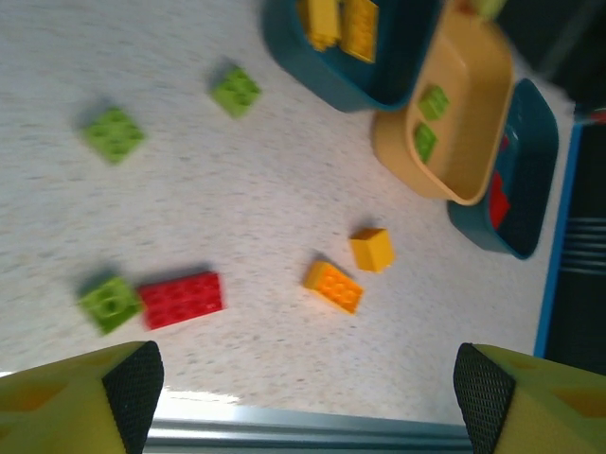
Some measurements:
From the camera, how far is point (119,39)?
The camera is 277 mm from point (119,39).
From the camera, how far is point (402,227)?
The camera is 467 mm from point (402,227).
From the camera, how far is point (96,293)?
The camera is 254 mm from point (96,293).
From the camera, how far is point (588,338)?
The camera is 689 mm from point (588,338).
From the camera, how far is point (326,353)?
The camera is 399 mm from point (326,353).
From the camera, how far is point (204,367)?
The camera is 320 mm from point (204,367).
